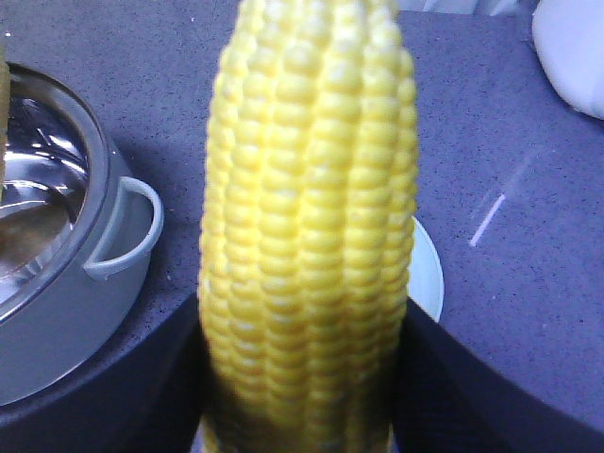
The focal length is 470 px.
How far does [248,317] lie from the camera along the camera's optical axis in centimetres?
8.8

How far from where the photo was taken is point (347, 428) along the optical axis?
0.096m

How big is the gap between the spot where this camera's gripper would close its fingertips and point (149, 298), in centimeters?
32.3

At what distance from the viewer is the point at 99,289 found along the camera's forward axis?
0.332 m

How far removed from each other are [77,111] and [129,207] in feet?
0.296

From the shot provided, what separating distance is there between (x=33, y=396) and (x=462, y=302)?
14.14 inches

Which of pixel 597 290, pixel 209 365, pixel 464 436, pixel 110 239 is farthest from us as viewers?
pixel 597 290

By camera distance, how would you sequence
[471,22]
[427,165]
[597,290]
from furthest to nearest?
[471,22] → [427,165] → [597,290]

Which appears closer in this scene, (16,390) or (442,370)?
(442,370)

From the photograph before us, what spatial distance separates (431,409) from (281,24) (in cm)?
6.8

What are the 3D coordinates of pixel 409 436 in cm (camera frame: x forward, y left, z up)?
(7.5, -1.8, -3.6)

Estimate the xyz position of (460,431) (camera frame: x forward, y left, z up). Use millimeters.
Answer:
(63, -22, -30)

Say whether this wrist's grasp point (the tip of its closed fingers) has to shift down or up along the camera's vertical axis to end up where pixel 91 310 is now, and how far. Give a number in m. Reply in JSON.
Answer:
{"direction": "down", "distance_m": 0.042}

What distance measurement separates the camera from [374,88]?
0.272ft

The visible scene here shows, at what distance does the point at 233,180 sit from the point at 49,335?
0.289 m

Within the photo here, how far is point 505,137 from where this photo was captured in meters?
0.510

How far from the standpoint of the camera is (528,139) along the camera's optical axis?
0.508 m

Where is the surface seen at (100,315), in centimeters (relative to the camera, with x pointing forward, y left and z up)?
(34.7, 14.6, -7.8)

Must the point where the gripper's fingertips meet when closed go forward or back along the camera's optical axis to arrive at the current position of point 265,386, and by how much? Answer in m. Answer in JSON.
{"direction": "back", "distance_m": 0.030}

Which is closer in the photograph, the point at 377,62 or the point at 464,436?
the point at 464,436

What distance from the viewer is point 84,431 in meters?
0.061

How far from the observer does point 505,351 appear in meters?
0.390

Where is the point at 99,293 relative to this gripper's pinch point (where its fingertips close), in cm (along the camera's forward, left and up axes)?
(21.4, 14.2, -3.0)

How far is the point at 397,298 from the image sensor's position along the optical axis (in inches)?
3.73

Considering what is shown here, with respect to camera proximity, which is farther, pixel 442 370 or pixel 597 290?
pixel 597 290

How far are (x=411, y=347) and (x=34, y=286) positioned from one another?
0.879 ft
